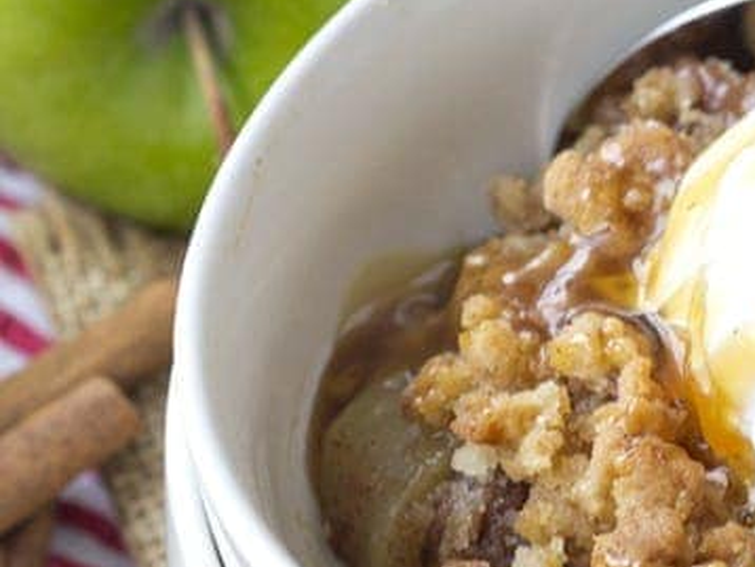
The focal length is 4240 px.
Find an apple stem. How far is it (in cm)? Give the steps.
Position in the image: (207, 70)
Edges: (188, 1), (222, 157)
Apparent span = sqrt((222 - 188)^2 + (157 - 1)^2) = 160 px
True span: about 1.9 cm
Depth = focal length * true span / apparent span = 4240 * 1.9 / 160 = 50.4 cm
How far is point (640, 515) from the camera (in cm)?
38.8
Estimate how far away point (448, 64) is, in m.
0.439
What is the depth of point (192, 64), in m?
0.520
